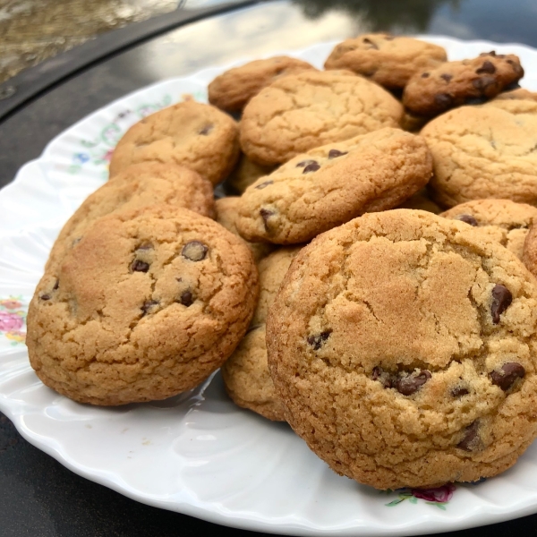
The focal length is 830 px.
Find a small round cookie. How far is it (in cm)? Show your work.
Location: (141, 307)
Edge pixels: (32, 366), (247, 248)
Apparent size = sqrt((247 - 32)**2 + (366 - 248)**2) = 245 px
Actual size ~ 6.3 cm
Depth = focal length * actual size / apparent size = 830 * 6.3 / 245 = 21.3 cm
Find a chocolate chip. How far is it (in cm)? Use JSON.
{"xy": [499, 302], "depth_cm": 19.0}
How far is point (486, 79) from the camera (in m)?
0.26
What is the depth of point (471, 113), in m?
0.25
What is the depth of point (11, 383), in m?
0.22
